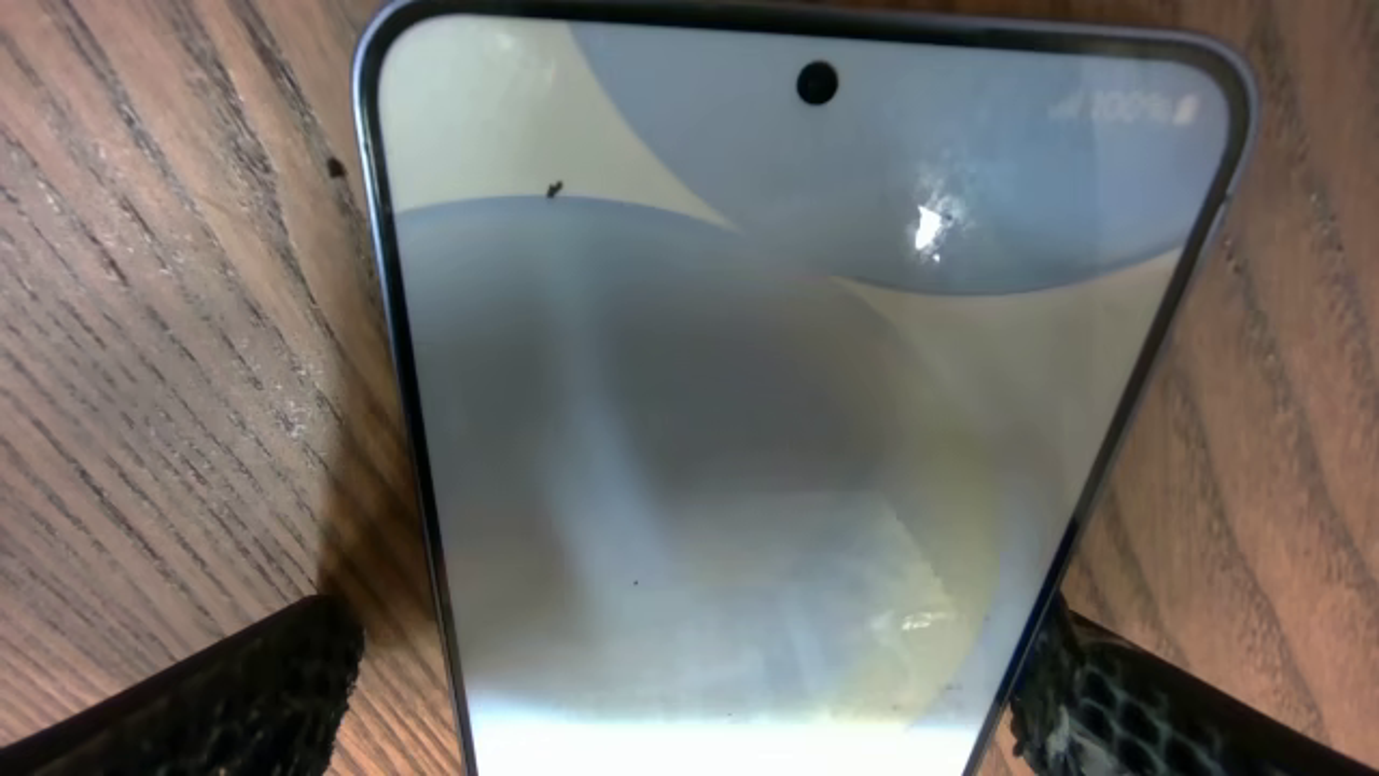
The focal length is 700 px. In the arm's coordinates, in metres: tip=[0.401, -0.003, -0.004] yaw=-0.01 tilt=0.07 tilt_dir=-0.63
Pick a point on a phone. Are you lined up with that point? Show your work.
Phone: at (787, 244)
Going straight down, the gripper lands at: (684, 637)
Error right in the picture ≈ 0.008 m
Error up in the picture ≈ 0.056 m
Picture right, in the arm's axes = (cos(yaw), sin(yaw)) = (cos(-0.01), sin(-0.01)) = (1.000, -0.010)
Picture up, in the arm's axes = (-sin(yaw), cos(yaw)) = (0.010, 1.000)
Move = error right * picture right + error up * picture up = 0.008 * (1.000, -0.010) + 0.056 * (0.010, 1.000) = (0.009, 0.056) m
Goal = tip + move = (0.401, -0.003) + (0.009, 0.056) = (0.410, 0.053) m
Length of the move = sqrt(0.009^2 + 0.056^2) = 0.057 m
Lined up (within 0.02 m)? 0.057 >= 0.02, so no
